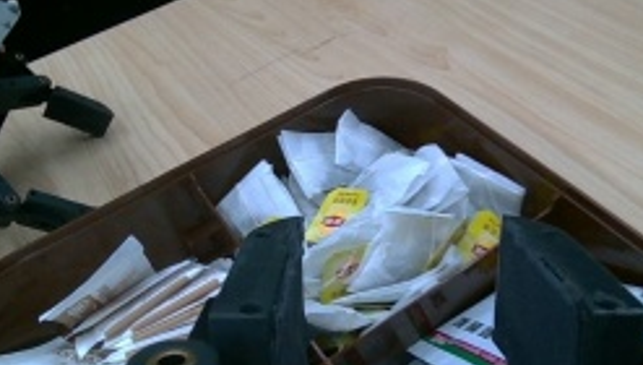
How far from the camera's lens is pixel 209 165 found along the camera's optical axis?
0.29 metres

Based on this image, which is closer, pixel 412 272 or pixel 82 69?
pixel 412 272

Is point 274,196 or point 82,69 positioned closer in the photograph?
point 274,196

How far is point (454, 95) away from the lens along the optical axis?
0.39 meters

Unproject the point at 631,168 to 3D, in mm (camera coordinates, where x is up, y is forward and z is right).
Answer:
(8, 322, 182)

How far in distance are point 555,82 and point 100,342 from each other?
1.062ft

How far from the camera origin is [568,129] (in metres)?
0.35

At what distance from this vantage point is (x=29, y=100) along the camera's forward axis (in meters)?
0.38

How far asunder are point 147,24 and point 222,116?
0.16 metres

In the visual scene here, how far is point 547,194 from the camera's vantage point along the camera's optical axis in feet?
0.81

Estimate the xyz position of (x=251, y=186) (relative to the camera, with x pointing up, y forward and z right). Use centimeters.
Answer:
(-0.2, 29.1, -3.5)

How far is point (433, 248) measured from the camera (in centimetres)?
25.3

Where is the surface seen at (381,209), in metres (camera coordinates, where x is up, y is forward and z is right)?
(-0.012, 0.251, 0.027)

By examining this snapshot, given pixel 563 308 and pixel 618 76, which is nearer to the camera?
pixel 563 308

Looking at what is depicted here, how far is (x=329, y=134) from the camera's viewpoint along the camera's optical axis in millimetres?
313

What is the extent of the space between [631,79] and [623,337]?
0.36 m

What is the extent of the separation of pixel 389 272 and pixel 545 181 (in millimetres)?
81

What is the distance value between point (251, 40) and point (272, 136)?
0.20 m

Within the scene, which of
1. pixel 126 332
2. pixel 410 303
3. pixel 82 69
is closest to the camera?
pixel 410 303

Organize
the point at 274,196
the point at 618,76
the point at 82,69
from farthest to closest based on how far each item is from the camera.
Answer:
the point at 82,69, the point at 618,76, the point at 274,196

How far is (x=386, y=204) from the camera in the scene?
25.5cm

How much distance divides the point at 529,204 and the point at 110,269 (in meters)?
0.20

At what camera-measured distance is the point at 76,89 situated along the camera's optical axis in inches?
18.09
